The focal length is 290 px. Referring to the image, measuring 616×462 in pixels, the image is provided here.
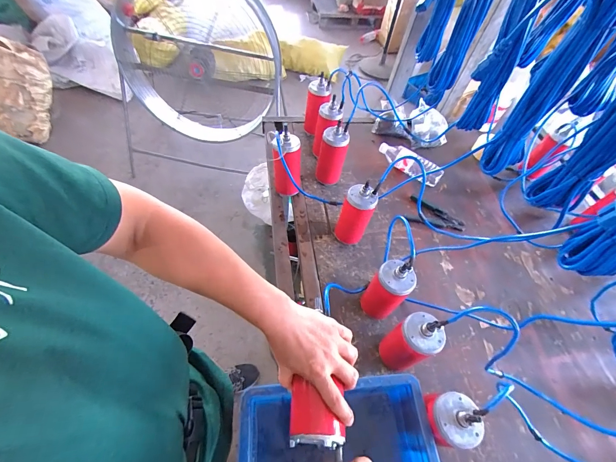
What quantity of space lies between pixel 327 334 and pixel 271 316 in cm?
9.1

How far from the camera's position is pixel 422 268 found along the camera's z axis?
2.503ft

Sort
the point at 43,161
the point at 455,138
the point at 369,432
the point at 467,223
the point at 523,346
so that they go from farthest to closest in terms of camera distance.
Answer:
the point at 455,138, the point at 467,223, the point at 523,346, the point at 369,432, the point at 43,161

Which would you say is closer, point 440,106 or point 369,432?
point 369,432

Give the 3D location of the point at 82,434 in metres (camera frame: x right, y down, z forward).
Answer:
(-0.163, 0.147, 0.210)

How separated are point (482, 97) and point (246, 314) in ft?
1.99

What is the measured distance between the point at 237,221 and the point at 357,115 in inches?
38.85

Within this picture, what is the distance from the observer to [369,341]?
0.66 m

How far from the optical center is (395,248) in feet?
2.67

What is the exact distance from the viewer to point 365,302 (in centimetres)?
67.9

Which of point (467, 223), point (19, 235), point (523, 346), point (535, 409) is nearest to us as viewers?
point (19, 235)

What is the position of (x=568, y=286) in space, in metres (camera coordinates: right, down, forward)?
(0.695, 0.147, 0.774)

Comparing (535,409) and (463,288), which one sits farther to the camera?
(463,288)

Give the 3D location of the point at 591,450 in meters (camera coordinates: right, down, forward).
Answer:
(0.558, 0.433, 0.571)

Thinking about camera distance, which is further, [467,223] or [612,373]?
[467,223]

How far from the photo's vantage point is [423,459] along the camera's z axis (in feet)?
1.48

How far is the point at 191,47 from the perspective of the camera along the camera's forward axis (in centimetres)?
145.7

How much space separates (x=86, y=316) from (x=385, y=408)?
50.1cm

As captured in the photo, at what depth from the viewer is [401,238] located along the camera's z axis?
2.768ft

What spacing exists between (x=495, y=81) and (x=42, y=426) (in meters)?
0.76

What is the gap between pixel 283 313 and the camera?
0.40m

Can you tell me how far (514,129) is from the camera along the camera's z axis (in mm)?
501

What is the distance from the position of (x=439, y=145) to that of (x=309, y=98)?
0.49 m
